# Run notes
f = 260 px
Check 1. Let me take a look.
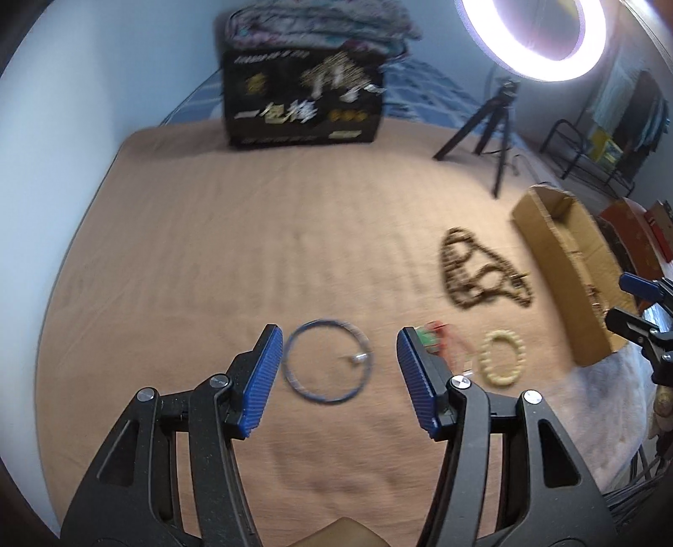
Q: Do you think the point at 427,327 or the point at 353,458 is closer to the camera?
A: The point at 353,458
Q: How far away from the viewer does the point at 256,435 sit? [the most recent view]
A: 159 mm
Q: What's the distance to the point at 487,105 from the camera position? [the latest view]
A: 298 mm
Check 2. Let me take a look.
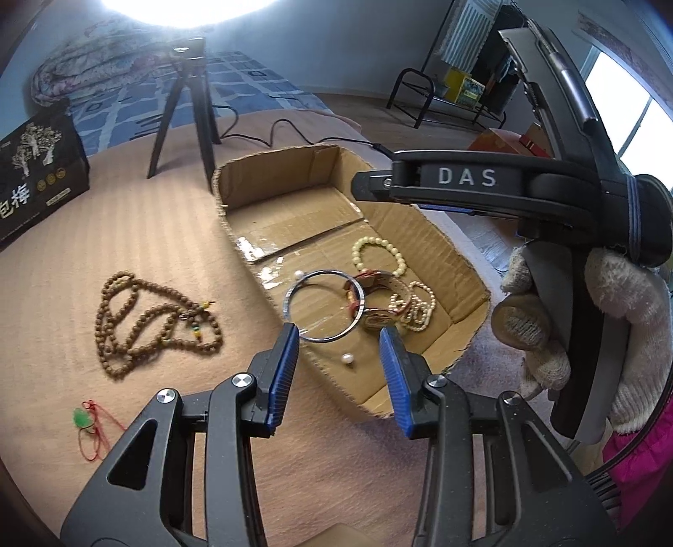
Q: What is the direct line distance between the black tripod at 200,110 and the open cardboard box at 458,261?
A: 334 mm
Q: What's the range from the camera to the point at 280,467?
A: 148 mm
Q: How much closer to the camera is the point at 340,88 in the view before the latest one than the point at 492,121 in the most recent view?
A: 1926 mm
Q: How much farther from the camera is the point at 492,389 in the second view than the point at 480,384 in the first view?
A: 31 mm
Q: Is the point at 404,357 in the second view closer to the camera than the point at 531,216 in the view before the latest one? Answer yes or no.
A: Yes
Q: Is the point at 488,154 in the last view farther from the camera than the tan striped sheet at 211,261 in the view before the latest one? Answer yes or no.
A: No
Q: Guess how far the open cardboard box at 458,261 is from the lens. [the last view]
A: 240 mm
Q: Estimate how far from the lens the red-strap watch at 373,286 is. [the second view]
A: 257 mm
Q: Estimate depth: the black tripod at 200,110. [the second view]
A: 234 mm
